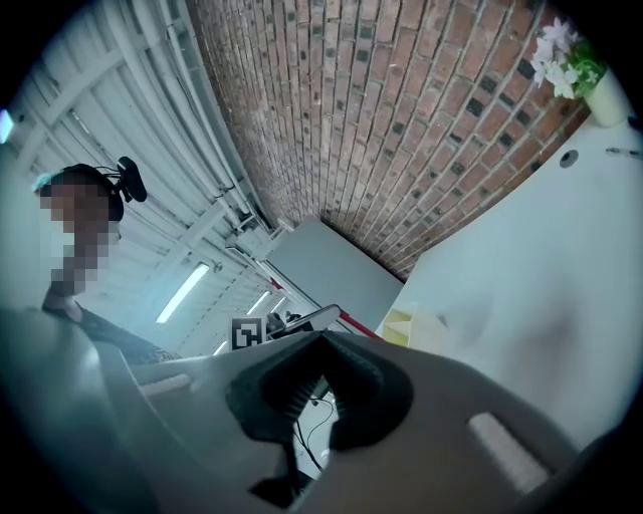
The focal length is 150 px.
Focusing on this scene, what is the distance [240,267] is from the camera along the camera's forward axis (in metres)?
3.246

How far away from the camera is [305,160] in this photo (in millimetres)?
812

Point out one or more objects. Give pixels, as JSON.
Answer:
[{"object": "pen holder", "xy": [407, 324]}]

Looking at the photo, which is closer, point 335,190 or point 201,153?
point 335,190

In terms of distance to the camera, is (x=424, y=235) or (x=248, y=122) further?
(x=248, y=122)

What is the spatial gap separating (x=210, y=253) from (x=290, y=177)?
213.9 cm

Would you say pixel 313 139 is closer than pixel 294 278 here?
Yes

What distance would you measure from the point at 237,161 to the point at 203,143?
505 mm

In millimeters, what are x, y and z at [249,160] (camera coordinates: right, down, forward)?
(-703, -914, 1255)

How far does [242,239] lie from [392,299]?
2.245 metres

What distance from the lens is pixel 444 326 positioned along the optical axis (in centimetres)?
26.8

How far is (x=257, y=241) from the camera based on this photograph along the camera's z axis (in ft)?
8.614

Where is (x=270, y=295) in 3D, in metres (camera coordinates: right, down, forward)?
(-1.389, 1.128, 3.911)

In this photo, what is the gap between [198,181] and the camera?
56.34 inches

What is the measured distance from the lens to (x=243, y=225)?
2150 millimetres

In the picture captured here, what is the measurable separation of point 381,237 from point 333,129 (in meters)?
0.651

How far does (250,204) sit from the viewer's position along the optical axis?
6.528 feet

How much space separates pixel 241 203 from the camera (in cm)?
172.5
